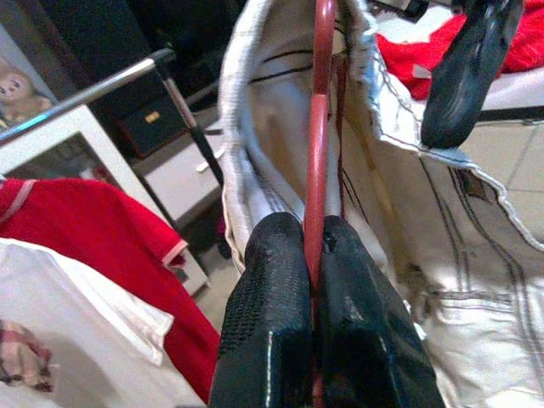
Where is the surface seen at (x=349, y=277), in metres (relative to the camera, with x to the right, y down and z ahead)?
(0.015, 0.014, 0.065)

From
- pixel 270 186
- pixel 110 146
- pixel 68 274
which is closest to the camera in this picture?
pixel 270 186

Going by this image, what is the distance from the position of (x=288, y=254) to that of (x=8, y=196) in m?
0.62

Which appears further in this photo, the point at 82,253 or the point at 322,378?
the point at 82,253

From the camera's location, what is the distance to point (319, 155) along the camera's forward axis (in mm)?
78

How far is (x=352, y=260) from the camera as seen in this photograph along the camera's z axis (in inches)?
2.73

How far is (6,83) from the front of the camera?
1.10 m

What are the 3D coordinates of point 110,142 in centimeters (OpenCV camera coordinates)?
(-50.5, -19.1, 106.2)

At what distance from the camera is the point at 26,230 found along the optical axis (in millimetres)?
556

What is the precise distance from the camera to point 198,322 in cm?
69.4

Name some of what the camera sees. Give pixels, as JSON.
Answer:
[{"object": "red wire", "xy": [316, 169]}]

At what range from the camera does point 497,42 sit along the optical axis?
0.13m

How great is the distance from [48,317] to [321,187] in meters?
0.63

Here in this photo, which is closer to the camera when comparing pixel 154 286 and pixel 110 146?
pixel 154 286

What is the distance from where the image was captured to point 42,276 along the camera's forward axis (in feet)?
1.67

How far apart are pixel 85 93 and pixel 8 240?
28.1 centimetres

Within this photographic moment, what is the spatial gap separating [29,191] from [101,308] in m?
0.21

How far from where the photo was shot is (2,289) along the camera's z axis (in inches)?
20.54
